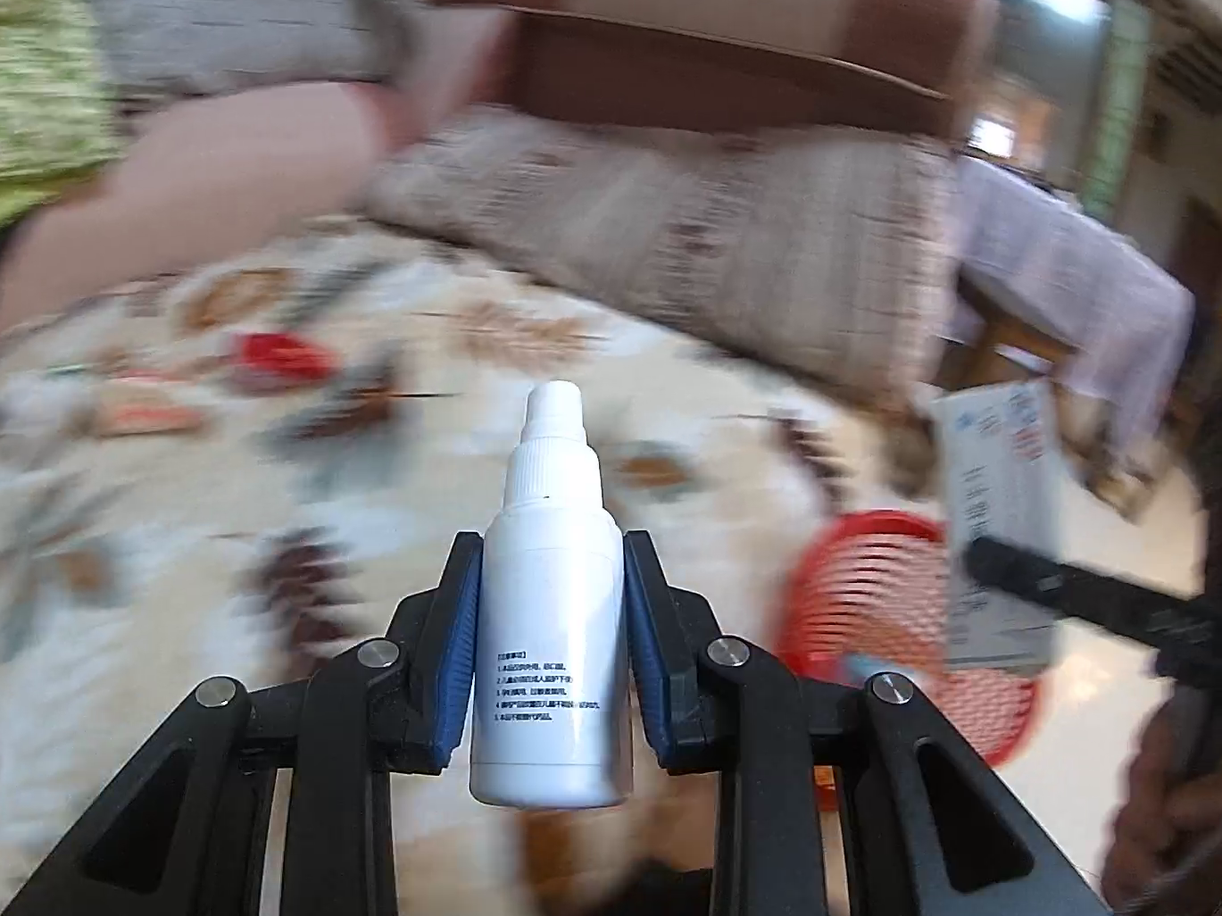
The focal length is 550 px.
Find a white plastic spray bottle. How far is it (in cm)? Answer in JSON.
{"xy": [549, 692], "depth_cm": 8.2}
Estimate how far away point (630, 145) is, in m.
0.717
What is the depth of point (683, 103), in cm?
68.8
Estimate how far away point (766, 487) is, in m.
0.368
